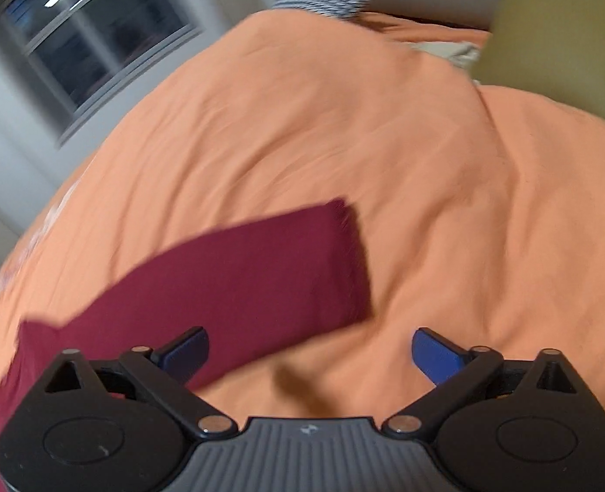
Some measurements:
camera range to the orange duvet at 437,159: 0.196 m
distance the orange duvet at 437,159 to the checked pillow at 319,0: 0.824 m
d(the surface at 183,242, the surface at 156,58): 2.439 m
